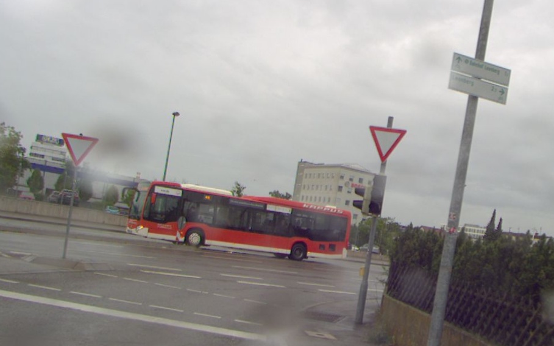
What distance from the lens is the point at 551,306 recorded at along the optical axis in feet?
18.6

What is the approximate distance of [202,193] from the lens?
3158cm

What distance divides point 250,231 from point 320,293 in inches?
548

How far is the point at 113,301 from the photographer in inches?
427

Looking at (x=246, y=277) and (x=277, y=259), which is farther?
(x=277, y=259)

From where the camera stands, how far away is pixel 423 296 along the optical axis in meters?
8.77

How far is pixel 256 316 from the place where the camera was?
11.7m

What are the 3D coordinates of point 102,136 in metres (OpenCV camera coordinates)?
(-4.08, -0.78, 15.58)

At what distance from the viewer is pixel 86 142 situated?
15543 millimetres

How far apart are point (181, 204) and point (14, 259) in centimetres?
1589

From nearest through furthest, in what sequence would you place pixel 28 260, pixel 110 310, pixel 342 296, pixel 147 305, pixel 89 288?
1. pixel 110 310
2. pixel 147 305
3. pixel 89 288
4. pixel 28 260
5. pixel 342 296

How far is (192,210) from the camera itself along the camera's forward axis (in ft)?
109

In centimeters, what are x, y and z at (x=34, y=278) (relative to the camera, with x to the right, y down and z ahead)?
(-452, 196, 1234)

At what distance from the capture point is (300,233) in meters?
34.2

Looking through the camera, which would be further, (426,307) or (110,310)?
(110,310)

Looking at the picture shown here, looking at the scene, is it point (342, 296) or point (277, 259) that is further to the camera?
point (277, 259)

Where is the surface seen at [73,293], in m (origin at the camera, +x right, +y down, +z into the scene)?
(-3.41, 2.02, 10.95)

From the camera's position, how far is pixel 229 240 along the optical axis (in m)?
32.1

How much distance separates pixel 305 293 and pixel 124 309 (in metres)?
8.98

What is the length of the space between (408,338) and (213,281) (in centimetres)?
973

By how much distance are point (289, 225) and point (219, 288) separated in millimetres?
17983

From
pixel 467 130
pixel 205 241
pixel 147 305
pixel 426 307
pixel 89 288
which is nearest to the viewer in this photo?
pixel 467 130

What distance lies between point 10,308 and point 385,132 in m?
7.49
